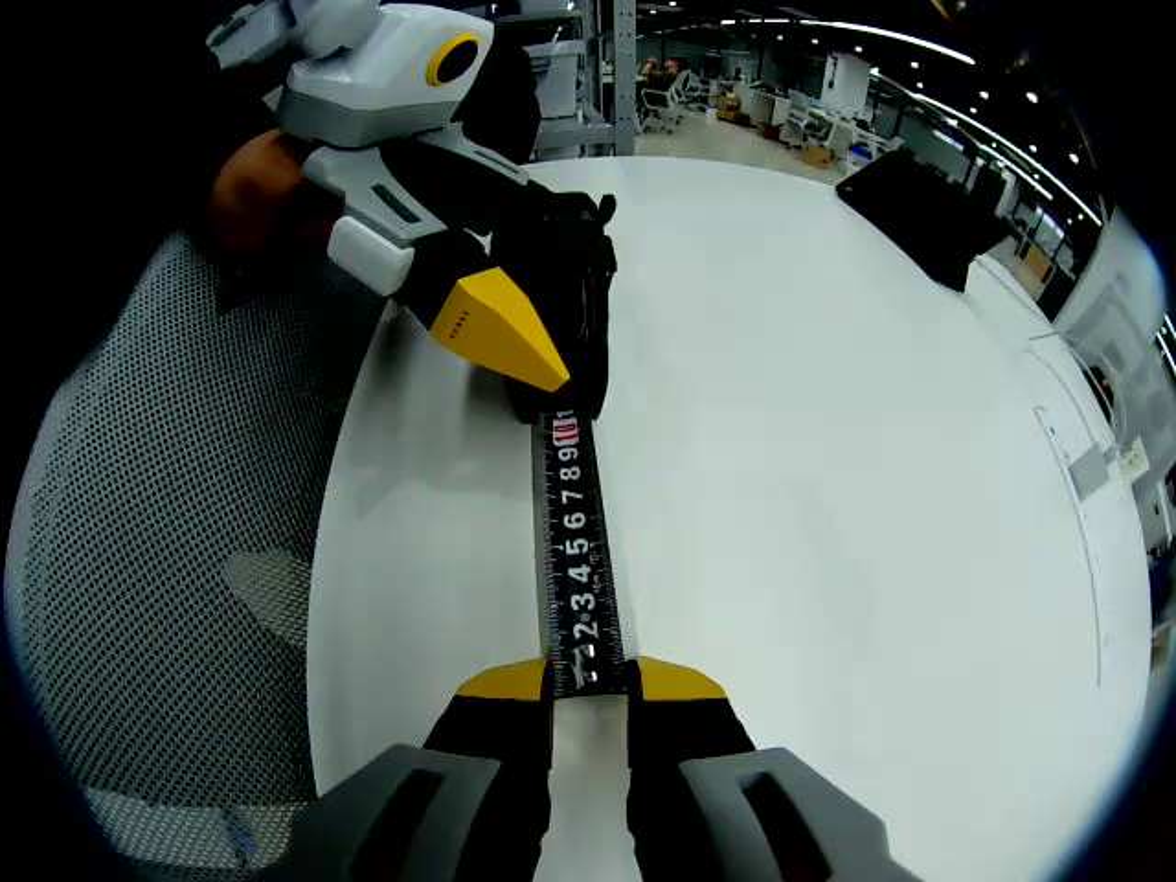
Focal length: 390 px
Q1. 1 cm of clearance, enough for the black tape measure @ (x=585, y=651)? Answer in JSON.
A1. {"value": false}

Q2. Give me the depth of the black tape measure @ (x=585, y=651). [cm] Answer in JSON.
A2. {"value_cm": 11.0}

